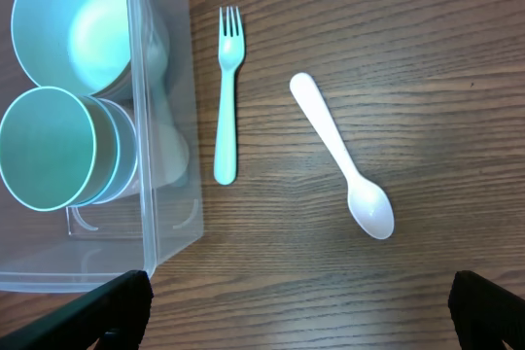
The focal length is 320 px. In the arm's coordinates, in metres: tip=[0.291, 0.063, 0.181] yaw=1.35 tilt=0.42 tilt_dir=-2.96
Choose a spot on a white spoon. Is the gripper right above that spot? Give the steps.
White spoon: at (368, 202)
Spot straight below the gripper: (333, 203)
Gap right in the picture ≈ 0.031 m
Gap up in the picture ≈ 0.003 m
Picture right, in the arm's axes = (cos(yaw), sin(yaw)) = (cos(1.35), sin(1.35)) = (0.219, 0.976)
Picture up, in the arm's axes = (-sin(yaw), cos(yaw)) = (-0.976, 0.219)
Move = gap right × picture right + gap up × picture up = 0.031 × (0.219, 0.976) + 0.003 × (-0.976, 0.219) = (0.004, 0.031) m
New position = tip + move = (0.291, 0.063) + (0.004, 0.031) = (0.295, 0.094) m
Distance to move = √(0.004² + 0.031²) = 0.031 m
Lined up (within 0.02 m)? 0.031 ≥ 0.02, so no
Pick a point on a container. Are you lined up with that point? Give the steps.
Container: at (49, 262)
Spot straight below the gripper: (333, 203)
Gap right in the picture ≈ -0.238 m
Gap up in the picture ≈ -0.051 m
Picture right, in the arm's axes = (cos(yaw), sin(yaw)) = (cos(1.35), sin(1.35)) = (0.219, 0.976)
Picture up, in the arm's axes = (-sin(yaw), cos(yaw)) = (-0.976, 0.219)
Move = gap right × picture right + gap up × picture up = -0.238 × (0.219, 0.976) + (-0.051) × (-0.976, 0.219) = (-0.002, -0.243) m
New position = tip + move = (0.291, 0.063) + (-0.002, -0.243) = (0.289, -0.180) m
Distance to move = √((-0.002)² + (-0.243)²) = 0.243 m
Lined up (within 0.02 m)? 0.243 ≥ 0.02, so no
